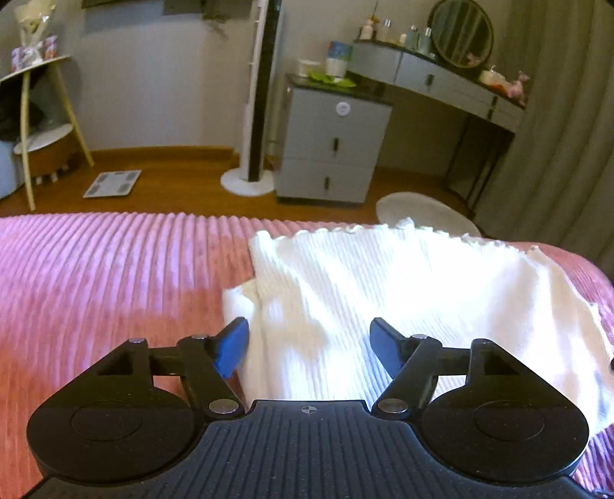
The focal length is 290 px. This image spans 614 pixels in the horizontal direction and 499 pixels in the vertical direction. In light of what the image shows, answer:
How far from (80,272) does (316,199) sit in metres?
1.20

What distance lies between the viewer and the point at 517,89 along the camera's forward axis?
3.376 ft

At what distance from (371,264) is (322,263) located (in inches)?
1.67

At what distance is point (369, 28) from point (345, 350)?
1.40m

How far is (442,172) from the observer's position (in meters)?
1.70

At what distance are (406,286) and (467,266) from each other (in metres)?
0.09

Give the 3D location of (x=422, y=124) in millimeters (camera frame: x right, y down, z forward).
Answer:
(667, -762, 1459)

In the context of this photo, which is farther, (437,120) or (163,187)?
(437,120)

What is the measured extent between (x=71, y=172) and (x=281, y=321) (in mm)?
1803

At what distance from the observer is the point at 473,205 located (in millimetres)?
1496

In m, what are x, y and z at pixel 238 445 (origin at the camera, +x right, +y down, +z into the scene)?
(-0.015, 0.040, 0.050)

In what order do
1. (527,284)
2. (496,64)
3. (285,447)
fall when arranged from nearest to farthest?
(285,447), (527,284), (496,64)

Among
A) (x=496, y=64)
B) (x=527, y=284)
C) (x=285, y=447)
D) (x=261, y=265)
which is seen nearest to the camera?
(x=285, y=447)

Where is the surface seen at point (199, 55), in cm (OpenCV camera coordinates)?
(-54.4, -100.0, 111.6)

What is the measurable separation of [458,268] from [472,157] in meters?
1.59

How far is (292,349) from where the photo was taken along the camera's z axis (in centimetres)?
17.1

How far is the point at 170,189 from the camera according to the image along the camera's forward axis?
1.23 metres

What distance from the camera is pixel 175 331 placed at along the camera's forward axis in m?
0.18

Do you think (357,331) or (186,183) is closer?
(357,331)

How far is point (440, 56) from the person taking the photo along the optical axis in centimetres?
111.7

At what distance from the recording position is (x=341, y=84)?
40.73 inches

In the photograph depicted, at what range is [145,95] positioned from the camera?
1183 millimetres
